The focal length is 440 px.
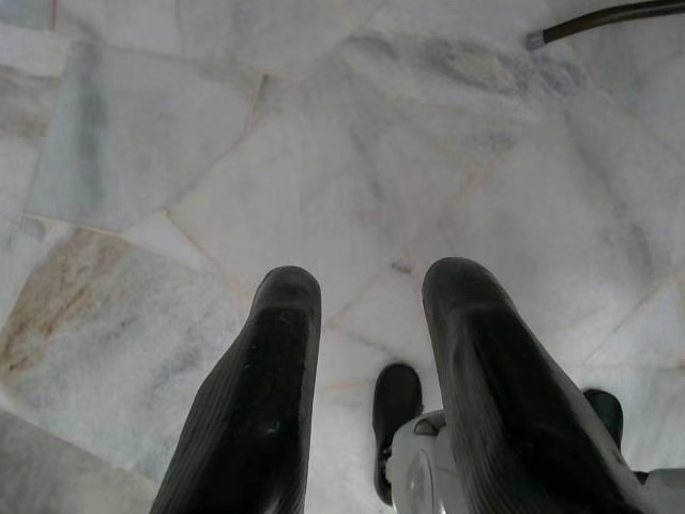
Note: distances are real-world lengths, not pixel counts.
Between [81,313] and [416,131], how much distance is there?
23.82 inches

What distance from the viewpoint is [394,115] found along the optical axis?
0.69 metres

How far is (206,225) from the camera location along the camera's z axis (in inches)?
26.96

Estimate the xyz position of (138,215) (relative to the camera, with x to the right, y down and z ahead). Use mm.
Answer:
(-334, -63, 692)

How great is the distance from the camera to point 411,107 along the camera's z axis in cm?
69.5

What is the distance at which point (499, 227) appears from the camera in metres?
0.67

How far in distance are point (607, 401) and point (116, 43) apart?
38.02 inches

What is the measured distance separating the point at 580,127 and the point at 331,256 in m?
0.44

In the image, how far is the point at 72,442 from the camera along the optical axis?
0.66m

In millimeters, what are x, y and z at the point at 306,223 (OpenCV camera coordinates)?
(-62, -50, 678)

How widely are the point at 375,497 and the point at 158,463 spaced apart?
328 millimetres

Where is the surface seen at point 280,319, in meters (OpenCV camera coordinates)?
(-0.011, 0.011, 0.073)

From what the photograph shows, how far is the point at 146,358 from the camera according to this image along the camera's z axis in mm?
665

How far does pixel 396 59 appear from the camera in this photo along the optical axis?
706mm

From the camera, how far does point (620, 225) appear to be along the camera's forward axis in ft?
2.17

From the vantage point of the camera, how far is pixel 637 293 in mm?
647

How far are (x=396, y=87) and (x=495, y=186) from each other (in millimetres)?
226

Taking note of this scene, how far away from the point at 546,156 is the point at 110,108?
71.5 cm
